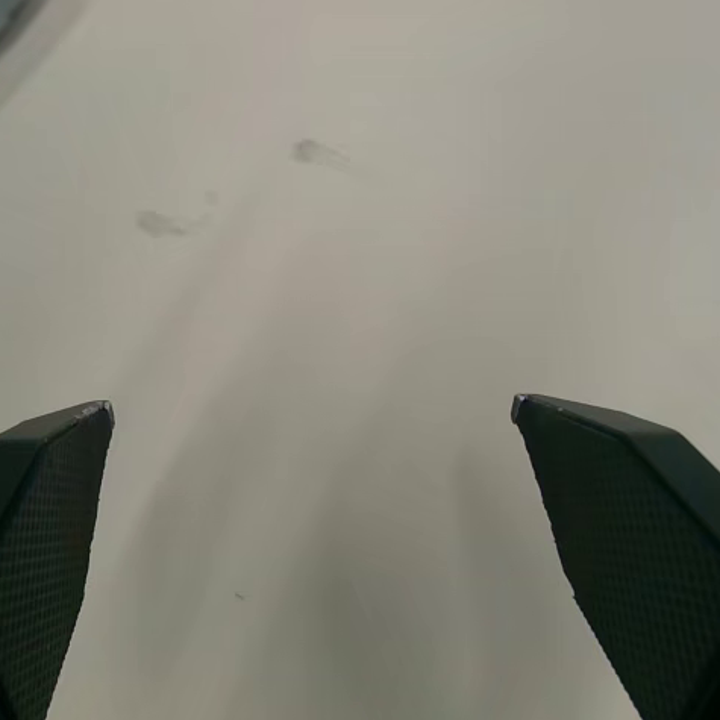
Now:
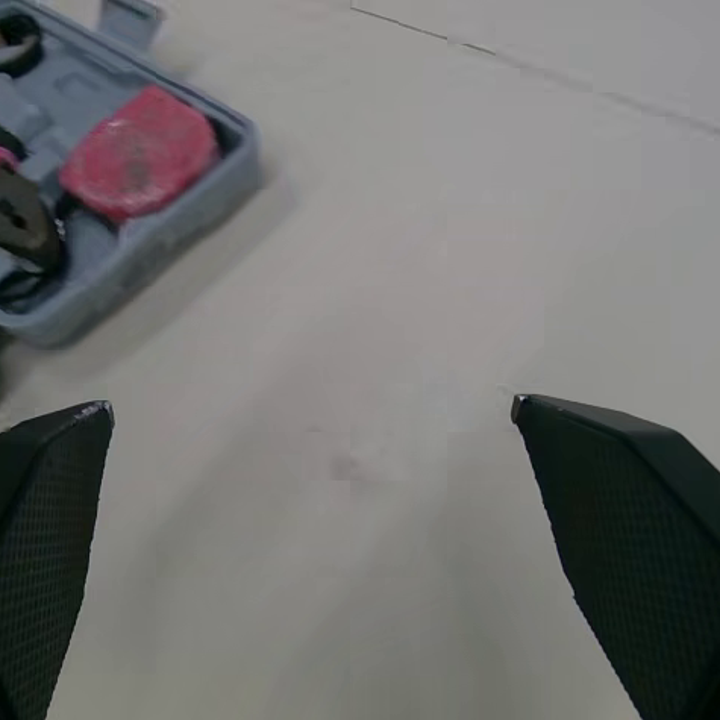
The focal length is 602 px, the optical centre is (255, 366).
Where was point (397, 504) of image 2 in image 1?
[190, 227]
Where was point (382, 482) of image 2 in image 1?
[176, 214]
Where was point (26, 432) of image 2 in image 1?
on the gripper
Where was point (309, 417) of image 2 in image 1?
[108, 180]
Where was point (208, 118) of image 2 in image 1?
out of view
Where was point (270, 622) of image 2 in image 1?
[89, 346]
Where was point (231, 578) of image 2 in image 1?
[51, 322]
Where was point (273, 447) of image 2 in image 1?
[78, 212]
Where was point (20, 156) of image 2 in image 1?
out of view
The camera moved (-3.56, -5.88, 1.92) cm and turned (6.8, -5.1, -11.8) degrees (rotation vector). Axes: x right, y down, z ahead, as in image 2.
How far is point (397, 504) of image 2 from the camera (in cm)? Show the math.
In image 1: (190, 227)
Lens distortion: small
Corrected for the turn = (190, 227) rotated by (-6.8, 5.1, 11.8) degrees = (266, 296)
Shift in y = 296 - 504 = -208 px
Pixels from centre = 296 - 366 = -70 px
Depth = (focal length × move down - pixels from centre × move ahead) / shift = (602 × (-5.88) - (-70) × 1.92) / (-208) = (-3539.76 - (-134.4)) / (-208) = -3405.36 / (-208) = 16.4 cm
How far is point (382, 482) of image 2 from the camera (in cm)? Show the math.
In image 1: (176, 214)
Lens distortion: small
Corrected for the turn = (176, 214) rotated by (-6.8, 5.1, 11.8) degrees = (255, 281)
Shift in y = 281 - 482 = -201 px
Pixels from centre = 281 - 366 = -85 px
Depth = (focal length × move down - pixels from centre × move ahead) / shift = (602 × (-5.88) - (-85) × 1.92) / (-201) = (-3539.76 - (-163.2)) / (-201) = -3376.56 / (-201) = 16.8 cm
